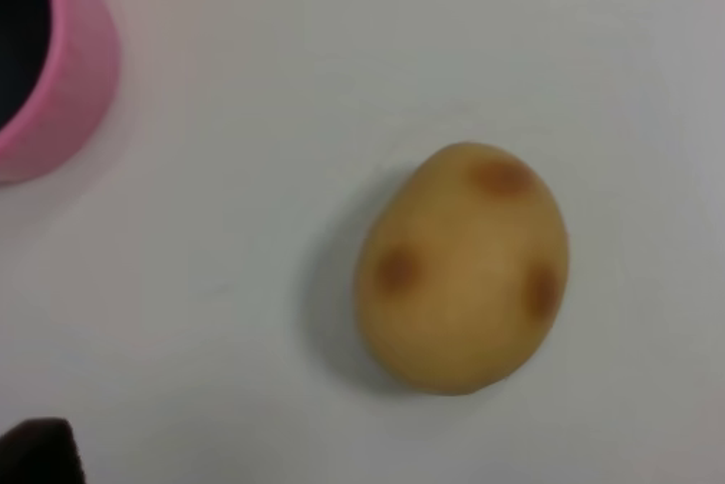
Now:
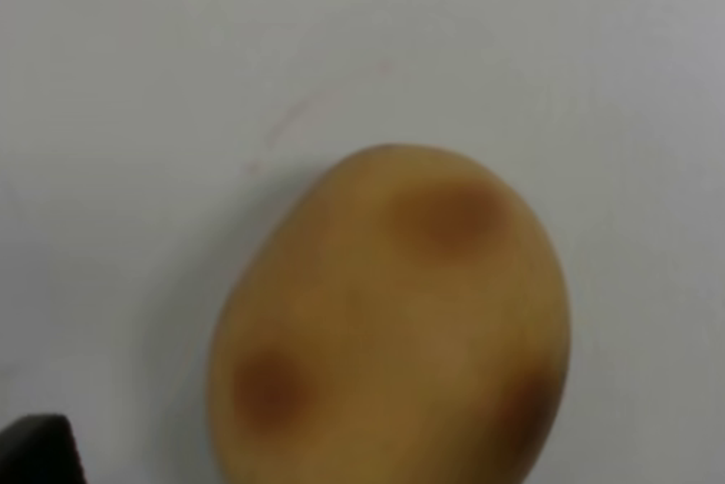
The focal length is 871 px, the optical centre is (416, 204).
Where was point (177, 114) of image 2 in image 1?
[330, 140]
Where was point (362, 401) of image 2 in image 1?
[450, 271]
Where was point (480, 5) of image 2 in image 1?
[517, 79]
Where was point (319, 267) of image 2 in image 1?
[428, 202]
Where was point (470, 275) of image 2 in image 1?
[509, 208]
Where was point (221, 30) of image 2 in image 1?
[359, 91]
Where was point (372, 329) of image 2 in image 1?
[457, 233]
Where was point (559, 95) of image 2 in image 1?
[565, 135]
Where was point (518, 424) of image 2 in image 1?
[535, 295]
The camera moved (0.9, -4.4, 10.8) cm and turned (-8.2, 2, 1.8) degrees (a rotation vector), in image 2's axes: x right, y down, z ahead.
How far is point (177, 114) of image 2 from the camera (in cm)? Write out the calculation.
Match in image 1: (330, 140)
Lens distortion: small
Without the rotation = (330, 140) rotated by (8.2, -2, -1.8) degrees = (293, 15)
Disparity in x = 293 - 177 = 116 px
Pixels from centre = 293 - 416 = -123 px
Depth = (focal length · move right - pixels from centre · move ahead) / disparity = (871 · 0.9 - (-123) · 10.8) / 116 = (783.9 - (-1328.4)) / 116 = 2112.3 / 116 = 18.2 cm
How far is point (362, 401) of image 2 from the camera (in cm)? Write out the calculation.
Match in image 1: (450, 271)
Lens distortion: small
Without the rotation = (450, 271) rotated by (8.2, -2, -1.8) degrees = (420, 146)
Disparity in y = 146 - 401 = -255 px
Pixels from centre = 146 - 204 = -58 px
Depth = (focal length · move down - pixels from centre · move ahead) / disparity = (871 · (-4.4) - (-58) · 10.8) / (-255) = (-3832.4 - (-626.4)) / (-255) = -3206 / (-255) = 12.6 cm
